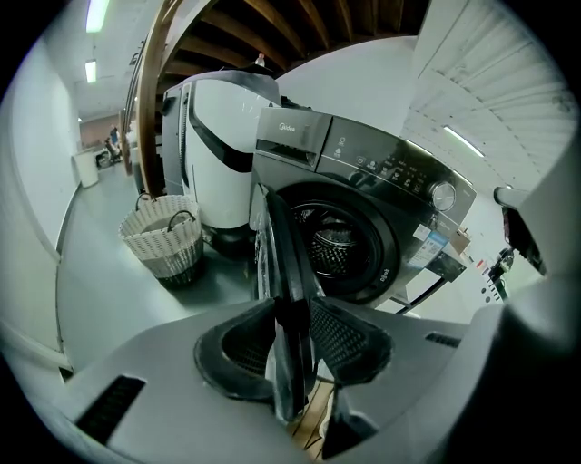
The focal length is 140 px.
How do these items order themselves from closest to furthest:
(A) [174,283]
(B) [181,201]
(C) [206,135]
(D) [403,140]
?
(D) [403,140] < (C) [206,135] < (A) [174,283] < (B) [181,201]

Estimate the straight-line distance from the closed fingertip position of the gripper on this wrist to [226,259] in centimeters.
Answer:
90.3

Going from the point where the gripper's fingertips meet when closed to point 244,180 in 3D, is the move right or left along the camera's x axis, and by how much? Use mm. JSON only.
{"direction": "left", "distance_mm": 255}

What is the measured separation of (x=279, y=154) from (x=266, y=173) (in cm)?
7.1

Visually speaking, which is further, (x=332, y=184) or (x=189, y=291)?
(x=189, y=291)

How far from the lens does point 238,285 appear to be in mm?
776

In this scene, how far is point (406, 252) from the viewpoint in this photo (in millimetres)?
293

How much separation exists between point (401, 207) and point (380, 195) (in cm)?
5.7

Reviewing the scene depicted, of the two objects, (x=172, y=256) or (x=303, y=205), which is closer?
(x=303, y=205)

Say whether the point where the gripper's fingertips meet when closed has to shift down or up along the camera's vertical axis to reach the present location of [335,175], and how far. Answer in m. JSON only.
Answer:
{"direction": "up", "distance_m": 0.182}

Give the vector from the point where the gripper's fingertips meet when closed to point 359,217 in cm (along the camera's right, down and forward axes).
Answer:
(16.3, -9.0, 21.2)

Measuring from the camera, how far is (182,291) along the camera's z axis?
2.130 feet

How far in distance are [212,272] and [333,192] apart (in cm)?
85.0

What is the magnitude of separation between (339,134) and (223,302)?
900 mm

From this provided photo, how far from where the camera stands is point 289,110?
0.27 m

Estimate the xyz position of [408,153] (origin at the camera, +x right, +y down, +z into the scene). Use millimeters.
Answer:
(237, -158, 205)

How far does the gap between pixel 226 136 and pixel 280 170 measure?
397mm

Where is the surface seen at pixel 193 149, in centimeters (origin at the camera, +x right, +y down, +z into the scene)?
(-47.4, -40.0, 52.2)

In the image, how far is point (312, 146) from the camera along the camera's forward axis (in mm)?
283

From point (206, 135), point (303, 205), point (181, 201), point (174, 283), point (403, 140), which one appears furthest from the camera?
point (181, 201)

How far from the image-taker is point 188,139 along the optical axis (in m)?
0.50

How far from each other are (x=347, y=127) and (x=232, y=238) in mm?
792

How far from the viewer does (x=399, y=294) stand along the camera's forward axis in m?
0.92

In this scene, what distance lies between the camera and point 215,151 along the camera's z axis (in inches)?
20.75

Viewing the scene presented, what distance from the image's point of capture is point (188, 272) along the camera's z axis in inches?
24.87

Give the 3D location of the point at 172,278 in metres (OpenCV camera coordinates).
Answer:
(-0.631, 0.251, 0.568)

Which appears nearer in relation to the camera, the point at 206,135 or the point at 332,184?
the point at 332,184
